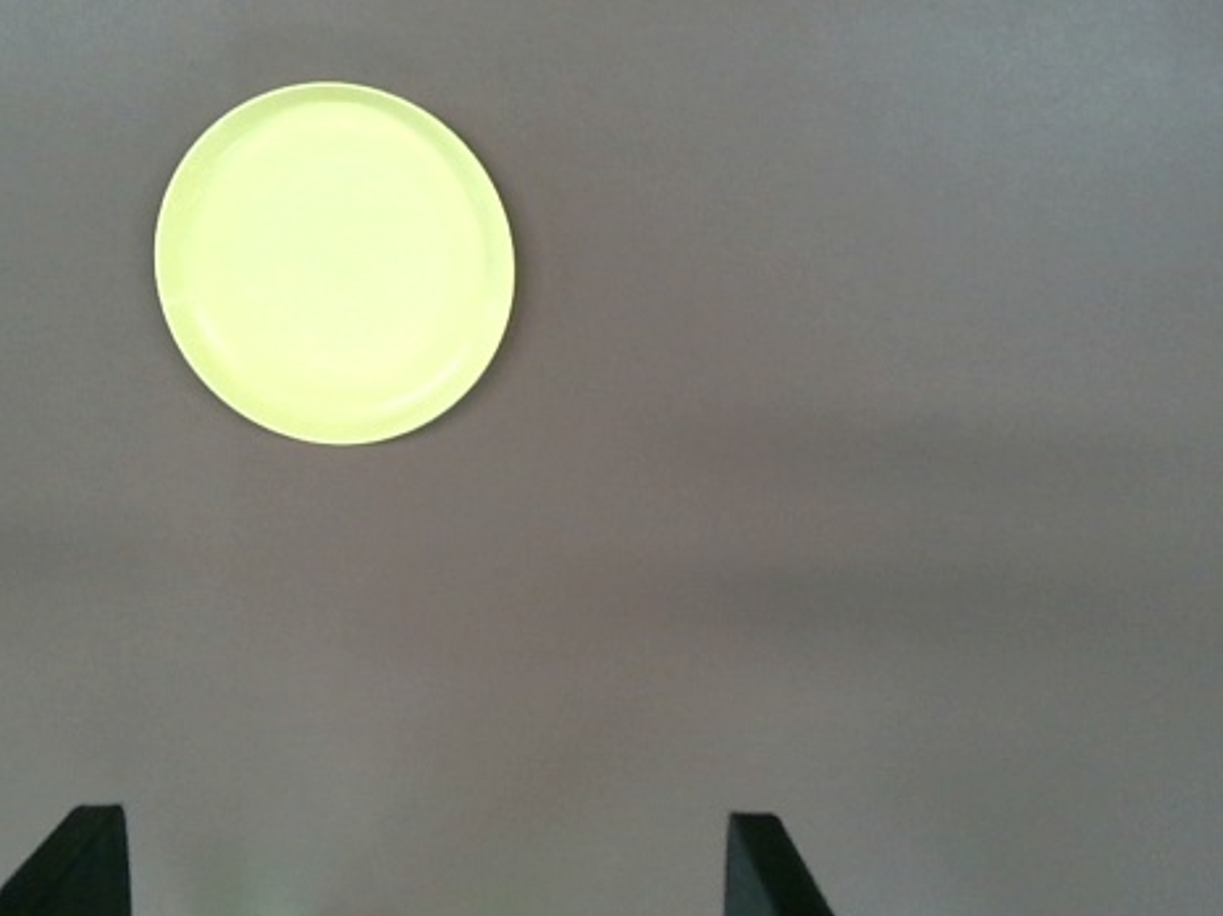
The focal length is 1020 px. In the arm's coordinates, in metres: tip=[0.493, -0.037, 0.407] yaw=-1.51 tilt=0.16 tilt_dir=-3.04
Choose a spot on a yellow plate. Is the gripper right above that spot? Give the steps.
Yellow plate: at (331, 234)
Spot straight below the gripper: (472, 375)
Gap right in the image ≈ -0.072 m
Gap up in the image ≈ 0.074 m
Image right, in the arm's axes = (cos(yaw), sin(yaw)) = (cos(-1.51), sin(-1.51)) = (0.061, -0.998)
Image up, in the arm's axes = (-sin(yaw), cos(yaw)) = (0.998, 0.061)
Move = gap right × image right + gap up × image up = -0.072 × (0.061, -0.998) + 0.074 × (0.998, 0.061) = (0.069, 0.076) m
New position = tip + move = (0.493, -0.037) + (0.069, 0.076) = (0.562, 0.039) m
Distance to move = √(0.069² + 0.076²) = 0.103 m
Lined up (within 0.02 m)? 0.103 ≥ 0.02, so no
